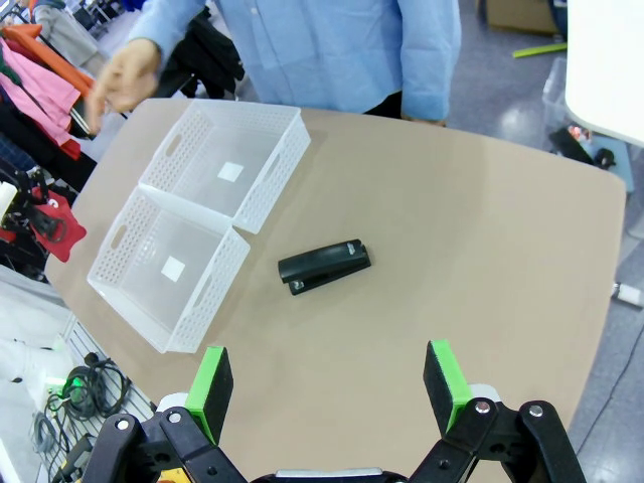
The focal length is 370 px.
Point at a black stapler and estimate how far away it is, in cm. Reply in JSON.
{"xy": [323, 266], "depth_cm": 46.3}
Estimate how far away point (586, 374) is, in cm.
32.9
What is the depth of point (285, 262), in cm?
47.0
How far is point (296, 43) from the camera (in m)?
0.54
